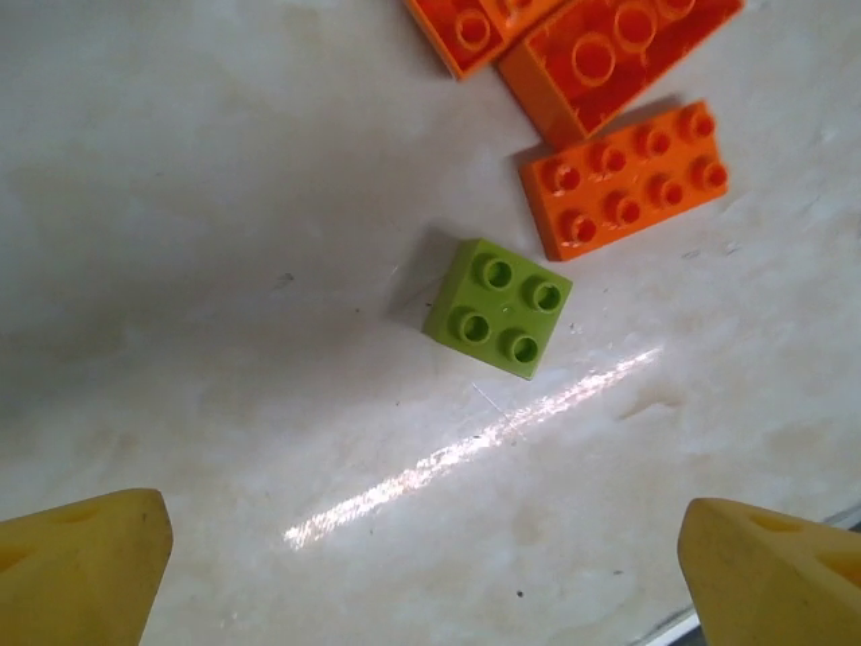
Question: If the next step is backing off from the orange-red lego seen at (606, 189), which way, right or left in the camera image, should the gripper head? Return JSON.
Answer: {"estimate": "left"}

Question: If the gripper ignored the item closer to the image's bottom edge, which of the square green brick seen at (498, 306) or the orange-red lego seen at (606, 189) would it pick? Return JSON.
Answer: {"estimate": "the orange-red lego"}

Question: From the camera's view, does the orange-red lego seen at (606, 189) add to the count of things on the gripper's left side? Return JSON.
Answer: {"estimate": "no"}

